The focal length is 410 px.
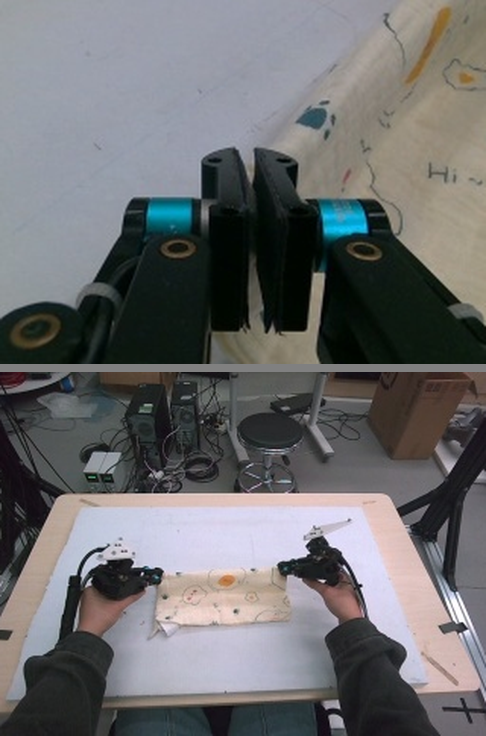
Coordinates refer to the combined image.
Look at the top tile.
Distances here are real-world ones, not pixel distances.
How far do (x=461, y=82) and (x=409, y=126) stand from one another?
0.06 m

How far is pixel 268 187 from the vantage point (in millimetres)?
92

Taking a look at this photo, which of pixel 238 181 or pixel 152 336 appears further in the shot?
pixel 238 181

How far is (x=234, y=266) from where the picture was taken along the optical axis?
0.272 feet

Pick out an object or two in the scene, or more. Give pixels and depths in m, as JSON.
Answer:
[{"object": "cloth", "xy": [456, 118], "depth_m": 0.243}]

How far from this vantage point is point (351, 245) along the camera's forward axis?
2.95 inches

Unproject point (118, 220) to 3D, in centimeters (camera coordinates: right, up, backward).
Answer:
(-5.4, -1.7, -17.5)

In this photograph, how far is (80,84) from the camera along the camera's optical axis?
0.717ft

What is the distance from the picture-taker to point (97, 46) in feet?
0.78

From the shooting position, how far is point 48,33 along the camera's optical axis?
0.783 feet

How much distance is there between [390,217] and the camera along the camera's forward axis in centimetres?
19.7

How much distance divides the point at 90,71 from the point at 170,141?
69 millimetres

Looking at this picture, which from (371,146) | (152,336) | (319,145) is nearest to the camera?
(152,336)

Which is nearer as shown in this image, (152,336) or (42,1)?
(152,336)

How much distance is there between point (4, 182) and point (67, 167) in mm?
28

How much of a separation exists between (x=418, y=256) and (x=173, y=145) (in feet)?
0.40

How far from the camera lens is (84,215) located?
17.4 centimetres

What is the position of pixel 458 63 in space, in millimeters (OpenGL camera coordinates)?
(137, 76, -272)
